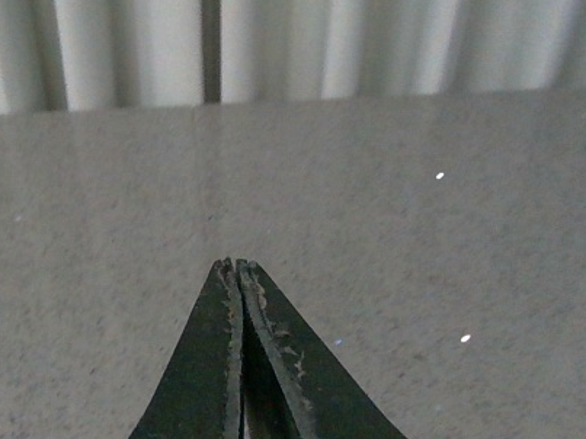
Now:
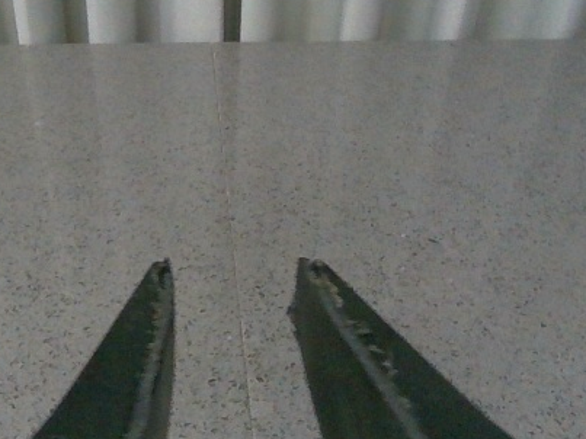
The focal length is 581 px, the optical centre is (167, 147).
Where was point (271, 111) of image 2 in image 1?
[254, 193]
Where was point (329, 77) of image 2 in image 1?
[311, 147]
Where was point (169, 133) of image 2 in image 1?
[151, 226]
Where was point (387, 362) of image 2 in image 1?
on the gripper
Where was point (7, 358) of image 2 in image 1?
out of view
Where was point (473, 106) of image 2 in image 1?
[456, 180]
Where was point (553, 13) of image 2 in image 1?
[532, 63]
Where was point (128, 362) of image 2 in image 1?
on the gripper
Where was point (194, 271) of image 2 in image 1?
hidden
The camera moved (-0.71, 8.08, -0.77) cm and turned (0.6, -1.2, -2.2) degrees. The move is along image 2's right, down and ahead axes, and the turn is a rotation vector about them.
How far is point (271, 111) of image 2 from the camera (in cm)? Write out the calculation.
In image 1: (254, 193)
Lens distortion: small
With the camera's turn undone = (254, 193) rotated by (-0.6, 1.2, 2.2) degrees = (265, 203)
Parallax in y = 203 − 111 = 92 px
Pixels from centre = 203 − 147 = 56 px
Depth = (focal length × move down − pixels from centre × move ahead) / parallax = (581 × 8.08 − 56 × (-0.77)) / 92 = (4694.48 − (-43.12)) / 92 = 4737.6 / 92 = 51.5 cm
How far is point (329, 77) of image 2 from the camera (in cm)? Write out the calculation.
In image 1: (311, 147)
Lens distortion: small
With the camera's turn undone = (311, 147) rotated by (-0.6, 1.2, 2.2) degrees = (324, 159)
Parallax in y = 159 − 77 = 82 px
Pixels from centre = 159 − 147 = 12 px
Depth = (focal length × move down − pixels from centre × move ahead) / parallax = (581 × 8.08 − 12 × (-0.77)) / 82 = (4694.48 − (-9.24)) / 82 = 4703.72 / 82 = 57.4 cm
